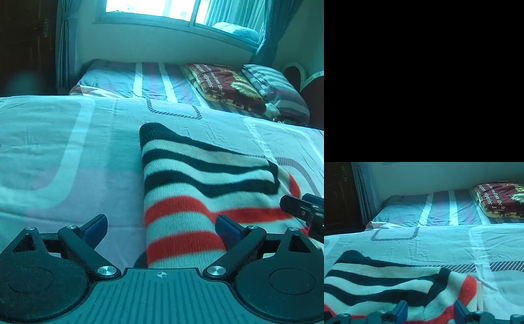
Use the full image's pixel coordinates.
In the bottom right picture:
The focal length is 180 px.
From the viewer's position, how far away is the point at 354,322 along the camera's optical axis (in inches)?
3.33

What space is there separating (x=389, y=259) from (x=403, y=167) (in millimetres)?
1581

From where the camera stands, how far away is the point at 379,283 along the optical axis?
0.220 m

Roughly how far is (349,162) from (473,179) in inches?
52.68

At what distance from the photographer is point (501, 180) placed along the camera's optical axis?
1618 millimetres

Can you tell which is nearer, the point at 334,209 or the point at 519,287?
the point at 519,287

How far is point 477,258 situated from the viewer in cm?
29.3

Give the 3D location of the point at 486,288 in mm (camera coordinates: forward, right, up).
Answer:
(232, 89, -64)

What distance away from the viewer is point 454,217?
1.167 metres

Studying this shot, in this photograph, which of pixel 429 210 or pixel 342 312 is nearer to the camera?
pixel 342 312

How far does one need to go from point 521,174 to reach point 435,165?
0.907 m

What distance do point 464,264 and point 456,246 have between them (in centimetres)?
5.3

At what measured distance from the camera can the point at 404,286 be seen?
0.197 metres

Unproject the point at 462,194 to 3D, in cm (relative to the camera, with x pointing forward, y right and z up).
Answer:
(159.8, 35.5, 46.6)

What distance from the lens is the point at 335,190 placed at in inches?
71.58

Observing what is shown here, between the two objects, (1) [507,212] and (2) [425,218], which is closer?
(1) [507,212]

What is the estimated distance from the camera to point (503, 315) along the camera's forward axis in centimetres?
18.7
